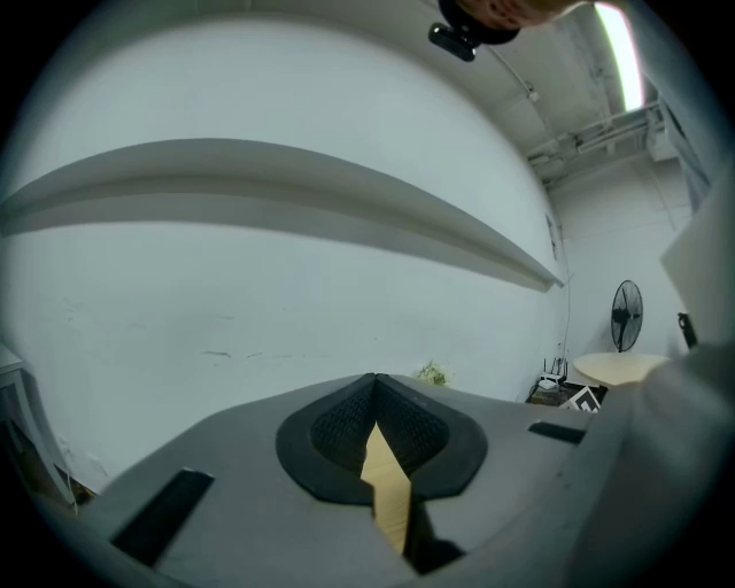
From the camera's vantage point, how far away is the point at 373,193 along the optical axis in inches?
18.64

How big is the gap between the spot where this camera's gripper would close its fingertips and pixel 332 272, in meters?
0.416

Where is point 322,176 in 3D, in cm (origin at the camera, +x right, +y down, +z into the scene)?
(-12.3, -30.9, 39.9)

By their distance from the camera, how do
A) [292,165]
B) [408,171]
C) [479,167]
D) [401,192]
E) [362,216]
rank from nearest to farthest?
[292,165]
[408,171]
[401,192]
[362,216]
[479,167]

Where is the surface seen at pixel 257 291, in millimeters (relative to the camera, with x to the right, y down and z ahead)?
(-288, -5, 407)

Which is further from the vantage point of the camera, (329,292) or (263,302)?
(329,292)

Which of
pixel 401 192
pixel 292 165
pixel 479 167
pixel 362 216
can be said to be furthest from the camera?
pixel 479 167

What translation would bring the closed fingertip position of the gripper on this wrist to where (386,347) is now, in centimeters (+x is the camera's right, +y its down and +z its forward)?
(5.1, 12.8, 44.9)

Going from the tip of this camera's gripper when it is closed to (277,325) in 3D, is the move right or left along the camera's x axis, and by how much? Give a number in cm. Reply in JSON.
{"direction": "left", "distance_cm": 25.0}

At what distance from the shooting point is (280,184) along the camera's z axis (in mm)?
420

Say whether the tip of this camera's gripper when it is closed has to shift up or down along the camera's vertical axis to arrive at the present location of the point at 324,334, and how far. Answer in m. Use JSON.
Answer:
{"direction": "down", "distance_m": 0.066}

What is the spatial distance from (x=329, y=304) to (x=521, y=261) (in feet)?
4.174

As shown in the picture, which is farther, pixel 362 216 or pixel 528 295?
pixel 528 295

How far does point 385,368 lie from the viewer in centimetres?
55.5

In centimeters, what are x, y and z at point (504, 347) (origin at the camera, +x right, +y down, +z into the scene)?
(88.7, 35.5, 93.3)

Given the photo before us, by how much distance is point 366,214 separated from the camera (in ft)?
1.789

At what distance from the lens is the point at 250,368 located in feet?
1.273

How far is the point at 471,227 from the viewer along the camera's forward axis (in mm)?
627

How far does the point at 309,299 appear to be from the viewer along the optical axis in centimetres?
46.4

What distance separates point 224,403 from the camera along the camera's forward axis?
0.345m

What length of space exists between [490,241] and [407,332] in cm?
62.3

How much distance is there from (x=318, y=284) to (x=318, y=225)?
174 millimetres

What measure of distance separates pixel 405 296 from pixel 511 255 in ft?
2.720

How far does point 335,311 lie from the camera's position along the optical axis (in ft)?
1.623

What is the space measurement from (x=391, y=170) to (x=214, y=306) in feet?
1.880

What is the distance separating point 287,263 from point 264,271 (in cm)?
6.5

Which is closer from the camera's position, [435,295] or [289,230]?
[289,230]
